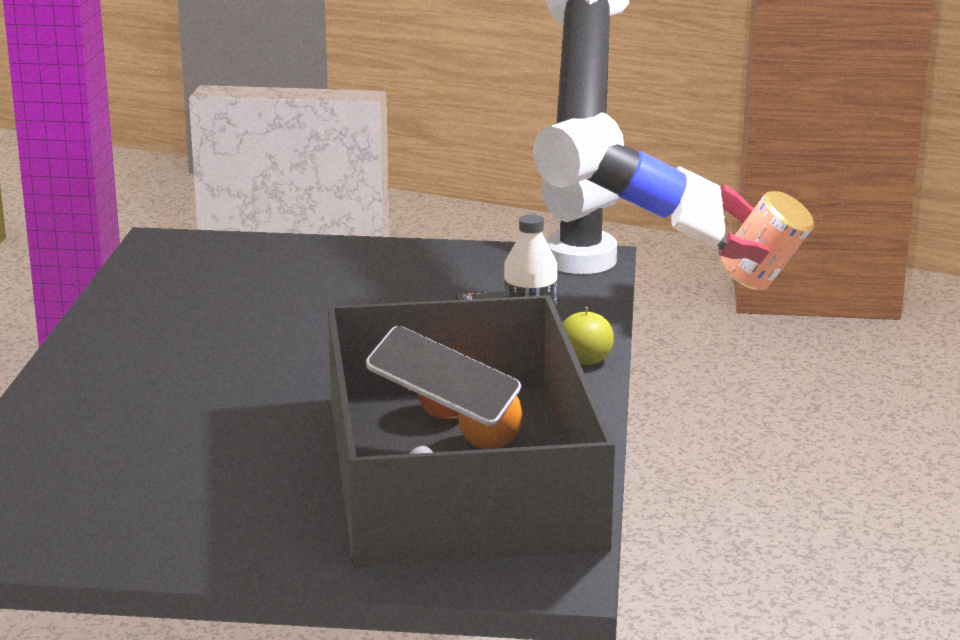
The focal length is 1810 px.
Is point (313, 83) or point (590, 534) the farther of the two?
point (313, 83)

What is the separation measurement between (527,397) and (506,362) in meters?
0.048

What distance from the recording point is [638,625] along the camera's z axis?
10.369 ft

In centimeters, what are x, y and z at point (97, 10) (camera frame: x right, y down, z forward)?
(-75.1, -60.8, 354.8)

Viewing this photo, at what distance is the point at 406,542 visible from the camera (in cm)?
178.5

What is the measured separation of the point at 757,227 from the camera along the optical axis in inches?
89.22

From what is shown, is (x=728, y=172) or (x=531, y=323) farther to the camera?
(x=728, y=172)

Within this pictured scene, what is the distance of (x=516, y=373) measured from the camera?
2.145m

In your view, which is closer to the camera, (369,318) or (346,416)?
(346,416)

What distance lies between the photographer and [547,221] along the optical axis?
5003mm

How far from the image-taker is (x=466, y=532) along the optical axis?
1.790 meters

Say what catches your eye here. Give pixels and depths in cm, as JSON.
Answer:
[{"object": "phone", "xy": [443, 375], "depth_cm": 197.4}]

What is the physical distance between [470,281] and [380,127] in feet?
6.704

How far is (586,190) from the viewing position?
96.03 inches

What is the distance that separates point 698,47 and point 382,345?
2895 mm

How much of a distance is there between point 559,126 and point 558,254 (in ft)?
1.065

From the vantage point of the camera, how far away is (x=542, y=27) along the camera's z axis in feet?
15.972

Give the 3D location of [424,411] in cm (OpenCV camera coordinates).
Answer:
(-6.4, 10.6, 209.9)
